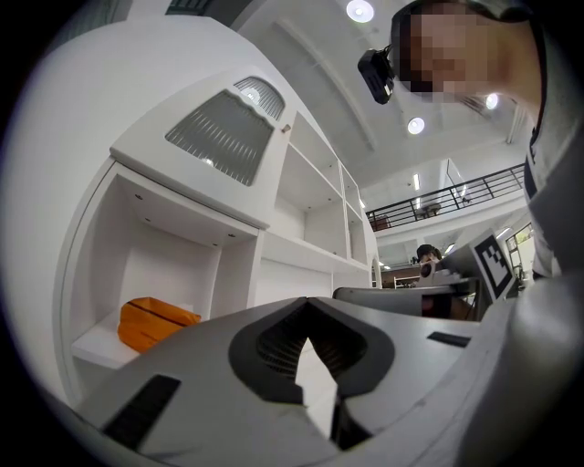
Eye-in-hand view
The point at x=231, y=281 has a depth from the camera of 27.2 cm.
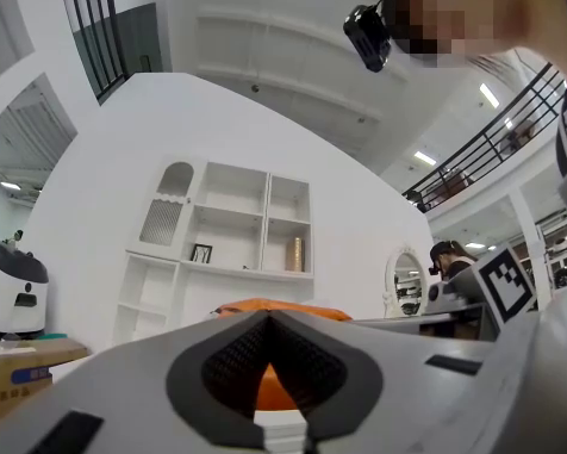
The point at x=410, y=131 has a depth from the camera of 428.3 cm.
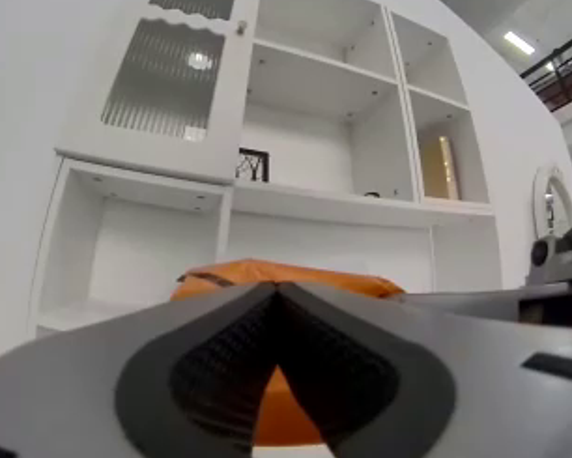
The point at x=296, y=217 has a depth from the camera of 70.7 cm.
